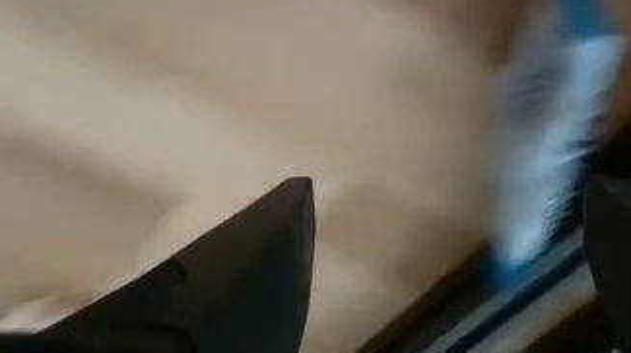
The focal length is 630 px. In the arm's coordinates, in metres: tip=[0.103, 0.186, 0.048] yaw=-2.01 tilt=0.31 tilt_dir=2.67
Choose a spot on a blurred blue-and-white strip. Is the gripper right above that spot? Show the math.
Blurred blue-and-white strip: at (554, 115)
Spot straight below the gripper: (444, 25)
Gap right in the image ≈ 0.024 m
Gap up in the image ≈ -0.009 m
Image right, in the arm's axes = (cos(yaw), sin(yaw)) = (cos(-2.01), sin(-2.01)) = (-0.425, -0.905)
Image up, in the arm's axes = (-sin(yaw), cos(yaw)) = (0.905, -0.425)
Move = gap right × image right + gap up × image up = 0.024 × (-0.425, -0.905) + (-0.009) × (0.905, -0.425) = (-0.018, -0.018) m
Goal = tip + move = (0.103, 0.186) + (-0.018, -0.018) = (0.085, 0.168) m
Length of the move = √((-0.018)² + (-0.018)²) = 0.025 m
Lined up (within 0.02 m)? 0.025 ≥ 0.02, so no
